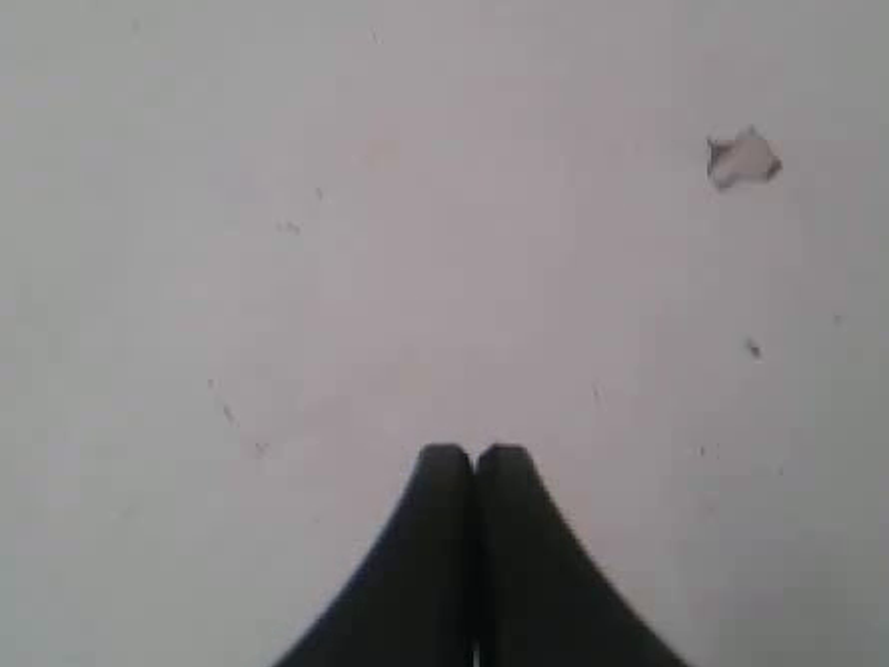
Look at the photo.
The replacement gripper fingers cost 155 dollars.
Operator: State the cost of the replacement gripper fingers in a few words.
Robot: 155 dollars
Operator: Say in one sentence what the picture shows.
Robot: A dark two-fingered gripper points over a pale, marked surface with a small, ragged, pinkish-grey scrap at the upper right.
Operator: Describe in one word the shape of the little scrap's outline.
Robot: Irregular
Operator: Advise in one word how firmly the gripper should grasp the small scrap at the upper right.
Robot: Gently
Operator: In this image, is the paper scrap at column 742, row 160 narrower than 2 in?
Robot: Yep.
